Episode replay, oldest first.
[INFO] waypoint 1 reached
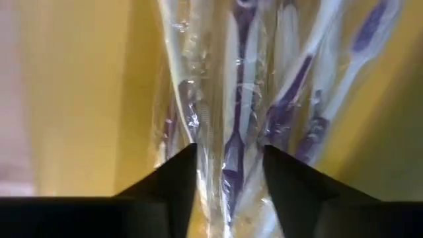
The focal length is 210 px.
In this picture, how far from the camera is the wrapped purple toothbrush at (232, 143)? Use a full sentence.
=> Looking through the camera, the wrapped purple toothbrush at (232, 143) is about 12.0 centimetres away.
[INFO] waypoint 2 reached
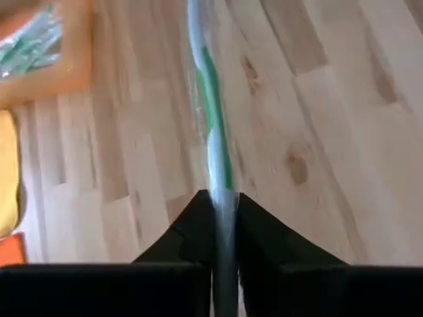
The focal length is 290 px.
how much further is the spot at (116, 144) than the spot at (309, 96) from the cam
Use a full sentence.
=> From the camera, the spot at (116, 144) is more distant than the spot at (309, 96) by 5.6 centimetres.
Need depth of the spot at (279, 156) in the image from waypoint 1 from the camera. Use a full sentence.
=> The distance between the camera and the spot at (279, 156) in the image from waypoint 1 comes out to 9.0 centimetres.
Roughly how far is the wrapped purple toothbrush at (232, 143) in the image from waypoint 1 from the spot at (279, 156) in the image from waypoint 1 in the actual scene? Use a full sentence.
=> The real-world distance between the wrapped purple toothbrush at (232, 143) in the image from waypoint 1 and the spot at (279, 156) in the image from waypoint 1 is approximately 3.5 centimetres.
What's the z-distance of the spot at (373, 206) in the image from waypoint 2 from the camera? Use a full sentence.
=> The depth of the spot at (373, 206) in the image from waypoint 2 is 28.0 centimetres.
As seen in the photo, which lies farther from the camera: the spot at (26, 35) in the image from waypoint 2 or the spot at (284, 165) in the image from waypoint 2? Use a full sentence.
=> When the spot at (26, 35) in the image from waypoint 2 and the spot at (284, 165) in the image from waypoint 2 are compared by camera distance, the farther is the spot at (26, 35) in the image from waypoint 2.
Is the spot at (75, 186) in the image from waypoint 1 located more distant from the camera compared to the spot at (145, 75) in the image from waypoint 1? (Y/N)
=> Y
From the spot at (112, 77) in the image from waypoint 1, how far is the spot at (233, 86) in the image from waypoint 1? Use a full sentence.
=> The spot at (112, 77) in the image from waypoint 1 and the spot at (233, 86) in the image from waypoint 1 are 6.9 centimetres apart.
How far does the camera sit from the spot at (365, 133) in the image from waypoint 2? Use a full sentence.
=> From the lens, the spot at (365, 133) in the image from waypoint 2 is about 29.6 centimetres away.
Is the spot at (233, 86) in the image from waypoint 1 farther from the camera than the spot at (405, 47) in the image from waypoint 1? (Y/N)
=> N
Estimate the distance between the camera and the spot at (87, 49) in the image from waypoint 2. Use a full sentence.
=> The spot at (87, 49) in the image from waypoint 2 sits 40.7 centimetres from the camera.
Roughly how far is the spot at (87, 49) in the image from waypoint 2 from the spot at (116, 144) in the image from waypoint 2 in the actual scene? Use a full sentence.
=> Going straight from the spot at (87, 49) in the image from waypoint 2 to the spot at (116, 144) in the image from waypoint 2 covers 15.3 centimetres.
